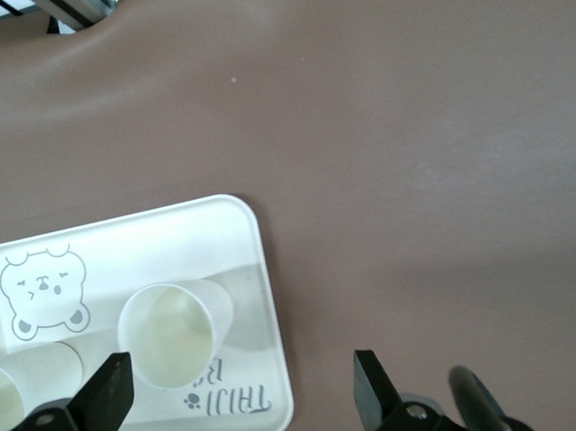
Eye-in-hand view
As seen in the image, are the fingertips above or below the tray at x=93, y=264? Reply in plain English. In the image, the fingertips are below the tray at x=93, y=264.
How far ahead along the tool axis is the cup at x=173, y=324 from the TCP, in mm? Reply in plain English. The forward offset of the cup at x=173, y=324 from the gripper's fingertips along the approach axis is 168 mm.
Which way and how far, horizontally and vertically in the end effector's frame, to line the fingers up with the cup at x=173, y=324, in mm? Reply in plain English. The sideways and vertical offset from the gripper's axis to the cup at x=173, y=324 is 72 mm left and 54 mm down.
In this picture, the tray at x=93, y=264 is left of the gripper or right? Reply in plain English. To reach the tray at x=93, y=264, the hand has to go left.
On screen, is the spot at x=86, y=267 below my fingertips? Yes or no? No.
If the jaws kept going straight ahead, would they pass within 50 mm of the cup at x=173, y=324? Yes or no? no
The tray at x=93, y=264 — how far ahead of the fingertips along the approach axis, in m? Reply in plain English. The fingertips would draw level with the tray at x=93, y=264 after a forward move of 0.209 m.
